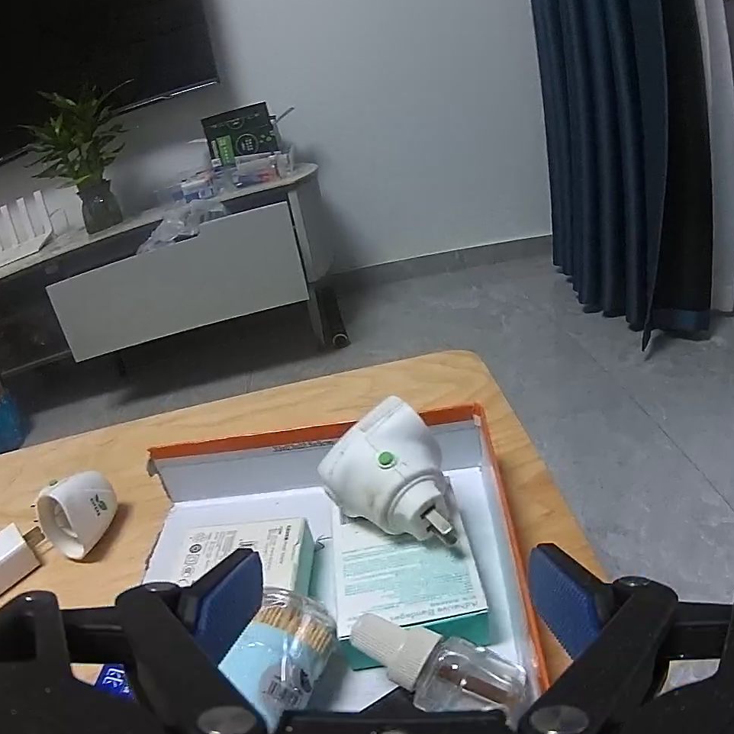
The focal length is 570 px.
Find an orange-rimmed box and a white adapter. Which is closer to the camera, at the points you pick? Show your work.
Orange-rimmed box: at (259, 475), depth ~ 37.3 cm
White adapter: at (382, 471), depth ~ 26.8 cm
Compare the depths: 26.8 < 37.3
Answer: white adapter
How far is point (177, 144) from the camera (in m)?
1.388
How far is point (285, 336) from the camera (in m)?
1.533
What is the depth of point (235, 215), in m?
1.115
